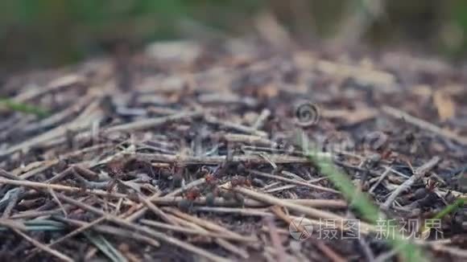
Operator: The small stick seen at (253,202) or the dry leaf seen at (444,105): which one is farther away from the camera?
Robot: In this photo, of the small stick seen at (253,202) and the dry leaf seen at (444,105), the more distant one is the dry leaf.
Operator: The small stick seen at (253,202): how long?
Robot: Measured end to end, the small stick seen at (253,202) is approximately 5.7cm.
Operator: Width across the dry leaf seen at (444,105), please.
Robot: Measured across, the dry leaf seen at (444,105) comes to 0.7cm.
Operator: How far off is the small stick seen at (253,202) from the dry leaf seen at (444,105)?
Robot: The segment joining the dry leaf seen at (444,105) and the small stick seen at (253,202) has a length of 12.3cm.
